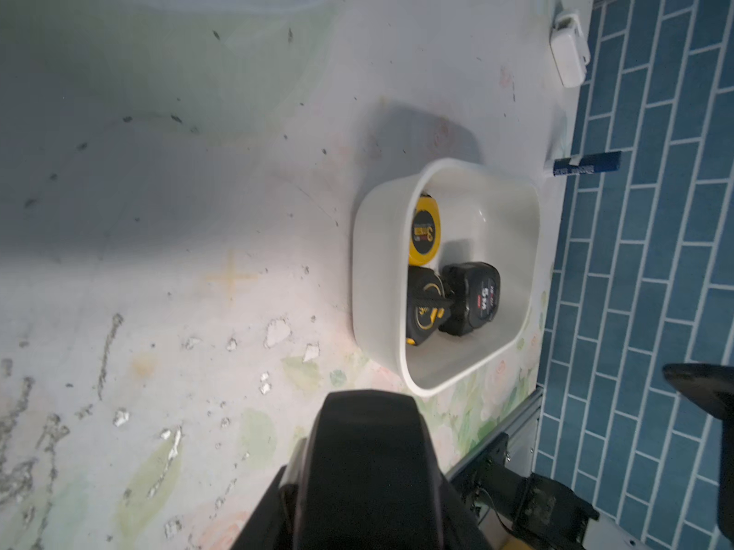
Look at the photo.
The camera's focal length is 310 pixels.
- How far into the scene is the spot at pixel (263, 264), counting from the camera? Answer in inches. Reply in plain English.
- Measured from the camera, the spot at pixel (263, 264) is 7.8 in away.
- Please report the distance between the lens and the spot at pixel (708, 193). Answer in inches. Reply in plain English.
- Along the camera's viewing axis, the spot at pixel (708, 193) is 20.4 in out.
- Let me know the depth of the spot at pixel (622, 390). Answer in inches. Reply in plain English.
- Relative to the camera, the spot at pixel (622, 390) sits at a depth of 23.9 in.
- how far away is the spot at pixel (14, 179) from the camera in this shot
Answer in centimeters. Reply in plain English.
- Seen from the camera, the spot at pixel (14, 179) lies at a depth of 12.0 cm.
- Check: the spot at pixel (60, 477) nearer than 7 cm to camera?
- No.
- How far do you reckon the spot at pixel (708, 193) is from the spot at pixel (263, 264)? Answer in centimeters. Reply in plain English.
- The actual distance between the spot at pixel (708, 193) and the spot at pixel (263, 264) is close to 70.0 cm.
